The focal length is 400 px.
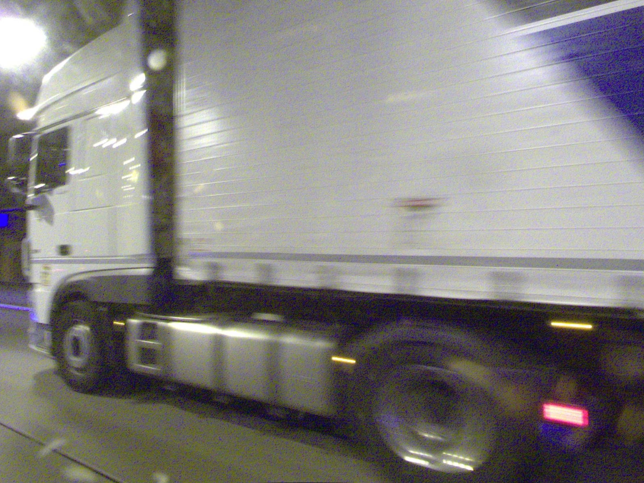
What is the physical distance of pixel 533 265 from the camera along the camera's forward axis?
77.7 inches

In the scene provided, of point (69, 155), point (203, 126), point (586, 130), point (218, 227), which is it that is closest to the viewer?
point (586, 130)

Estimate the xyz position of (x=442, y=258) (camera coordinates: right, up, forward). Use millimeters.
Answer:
(661, -89, 2213)

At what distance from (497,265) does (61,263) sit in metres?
4.59

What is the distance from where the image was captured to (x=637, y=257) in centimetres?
190

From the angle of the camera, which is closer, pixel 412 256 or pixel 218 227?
pixel 412 256

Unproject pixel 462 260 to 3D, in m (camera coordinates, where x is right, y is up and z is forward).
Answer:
(0.75, -0.10, 2.16)

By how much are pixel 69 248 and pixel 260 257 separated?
2.84 m

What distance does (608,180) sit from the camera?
1.95m

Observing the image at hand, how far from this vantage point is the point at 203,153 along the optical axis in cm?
330

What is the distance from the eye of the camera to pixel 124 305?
4458mm

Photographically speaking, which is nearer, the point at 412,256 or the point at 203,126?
the point at 412,256

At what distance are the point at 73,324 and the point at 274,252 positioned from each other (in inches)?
120

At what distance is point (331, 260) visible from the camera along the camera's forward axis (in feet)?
8.36

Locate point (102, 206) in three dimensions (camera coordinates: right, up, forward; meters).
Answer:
(-2.29, 0.35, 4.01)

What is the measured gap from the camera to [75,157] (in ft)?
14.4

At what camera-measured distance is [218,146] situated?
3.98 m

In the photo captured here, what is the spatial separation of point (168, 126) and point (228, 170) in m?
0.74

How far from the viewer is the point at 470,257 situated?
2147mm

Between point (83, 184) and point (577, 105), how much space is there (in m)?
4.47

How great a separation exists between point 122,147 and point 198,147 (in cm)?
113

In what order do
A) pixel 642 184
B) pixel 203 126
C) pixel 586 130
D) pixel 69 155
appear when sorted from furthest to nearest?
pixel 69 155
pixel 203 126
pixel 586 130
pixel 642 184

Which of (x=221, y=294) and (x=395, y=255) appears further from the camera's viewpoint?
(x=221, y=294)
